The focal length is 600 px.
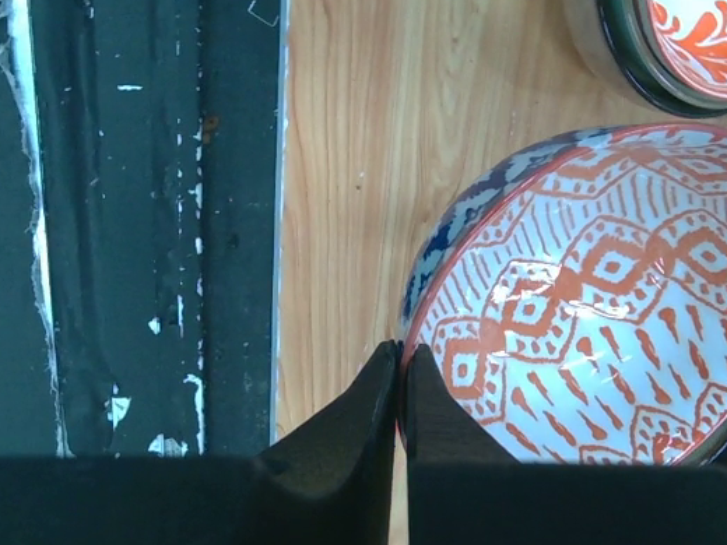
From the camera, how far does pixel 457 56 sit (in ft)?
0.952

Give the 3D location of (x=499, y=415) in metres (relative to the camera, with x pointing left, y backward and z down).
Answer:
(-0.043, -0.185, 0.045)

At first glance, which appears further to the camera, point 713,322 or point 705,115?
point 705,115

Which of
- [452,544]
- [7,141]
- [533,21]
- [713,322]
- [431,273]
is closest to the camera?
[452,544]

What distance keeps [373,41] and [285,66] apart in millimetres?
42

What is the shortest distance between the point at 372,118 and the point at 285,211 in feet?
0.198

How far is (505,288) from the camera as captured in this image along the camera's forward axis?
7.20 inches

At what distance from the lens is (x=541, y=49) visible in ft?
0.986

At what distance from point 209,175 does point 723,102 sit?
9.16 inches

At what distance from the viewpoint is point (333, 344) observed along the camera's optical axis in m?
0.317

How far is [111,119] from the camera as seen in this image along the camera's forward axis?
25.8 centimetres

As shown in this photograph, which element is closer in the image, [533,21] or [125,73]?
[125,73]

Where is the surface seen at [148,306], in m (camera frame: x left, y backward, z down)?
(0.096, -0.284, 0.016)

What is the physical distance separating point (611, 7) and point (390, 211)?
13.5cm

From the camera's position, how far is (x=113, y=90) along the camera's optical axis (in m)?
0.255

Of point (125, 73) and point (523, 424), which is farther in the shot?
point (125, 73)

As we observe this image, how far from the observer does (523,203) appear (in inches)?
6.40

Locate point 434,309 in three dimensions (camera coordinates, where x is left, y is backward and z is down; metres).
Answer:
(-0.020, -0.170, 0.011)

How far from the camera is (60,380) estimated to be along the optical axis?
0.923 ft

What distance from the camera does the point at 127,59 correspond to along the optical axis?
253mm

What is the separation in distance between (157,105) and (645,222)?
0.200 metres

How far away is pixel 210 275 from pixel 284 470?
0.225m

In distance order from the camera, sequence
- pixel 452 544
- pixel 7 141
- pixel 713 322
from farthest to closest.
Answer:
pixel 7 141 > pixel 713 322 > pixel 452 544
